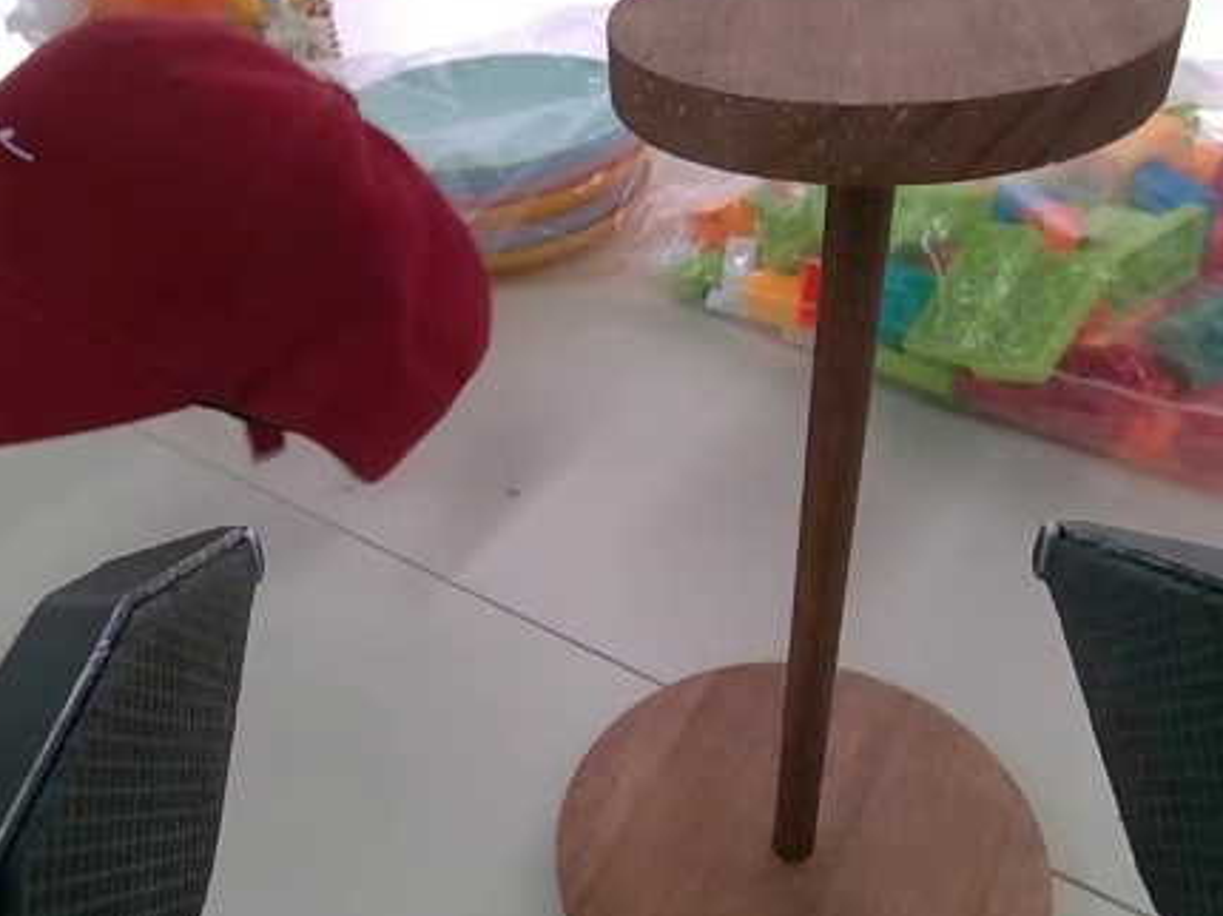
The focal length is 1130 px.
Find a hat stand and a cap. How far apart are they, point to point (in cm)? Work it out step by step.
Hat stand: pixel (803, 866), depth: about 31.5 cm
Cap: pixel (311, 302), depth: about 34.1 cm
Gap in the image plane: about 21.5 cm
Depth gap = 34.1 - 31.5 = 2.6 cm
Straight-line distance = sqrt(gap in the image plane^2 + depth gap^2) = sqrt(21.5^2 + 2.6^2) = 21.7 cm
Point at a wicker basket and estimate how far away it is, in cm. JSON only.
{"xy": [300, 27], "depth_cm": 73.3}
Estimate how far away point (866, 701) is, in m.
0.359
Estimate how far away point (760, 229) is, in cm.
55.2
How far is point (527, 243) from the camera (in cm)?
60.2
